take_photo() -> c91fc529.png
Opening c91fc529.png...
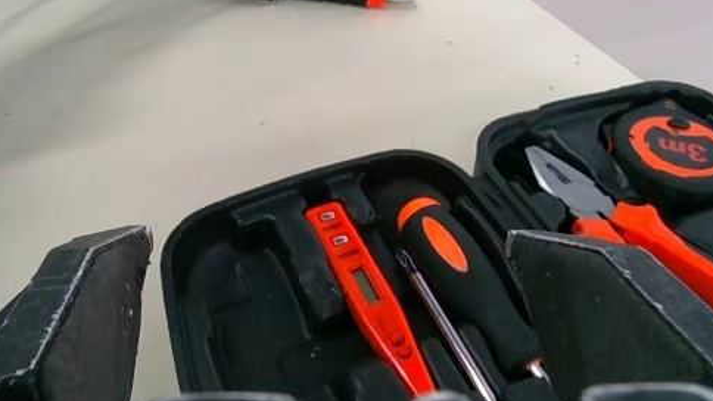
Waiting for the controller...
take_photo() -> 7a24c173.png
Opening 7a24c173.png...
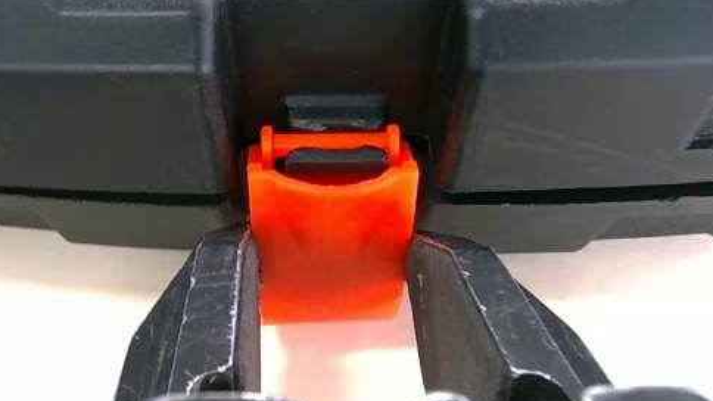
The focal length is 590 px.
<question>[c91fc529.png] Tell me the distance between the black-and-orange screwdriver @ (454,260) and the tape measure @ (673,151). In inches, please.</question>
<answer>4.9 inches</answer>
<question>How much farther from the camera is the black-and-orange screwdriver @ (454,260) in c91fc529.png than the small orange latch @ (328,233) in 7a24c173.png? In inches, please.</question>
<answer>5.4 inches</answer>
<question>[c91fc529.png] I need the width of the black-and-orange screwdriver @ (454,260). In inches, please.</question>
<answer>1.0 inches</answer>
